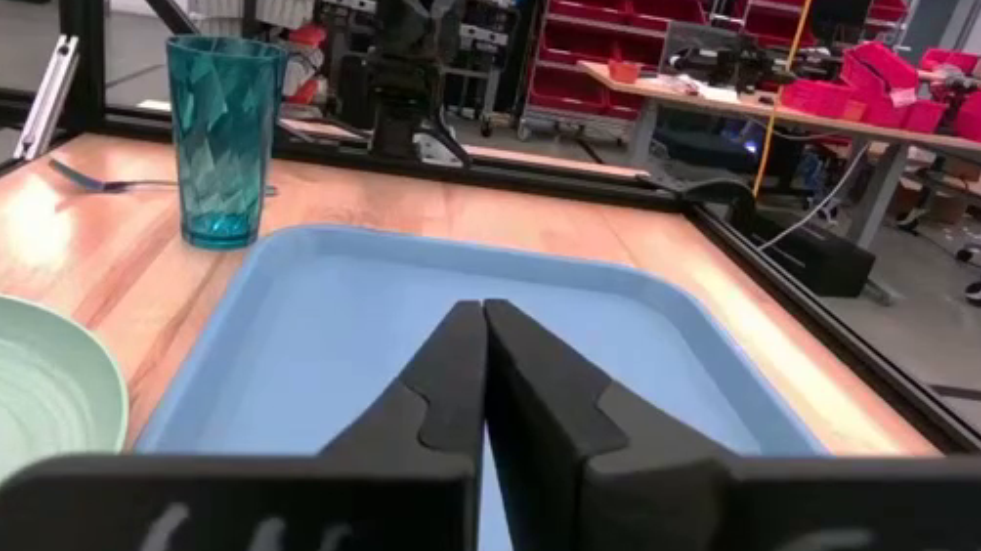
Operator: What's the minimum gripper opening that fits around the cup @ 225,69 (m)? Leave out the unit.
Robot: 0.07
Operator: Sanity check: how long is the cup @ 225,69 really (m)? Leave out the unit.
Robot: 0.16
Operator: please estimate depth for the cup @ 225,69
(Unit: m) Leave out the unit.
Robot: 0.44
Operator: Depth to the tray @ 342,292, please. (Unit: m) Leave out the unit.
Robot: 0.46
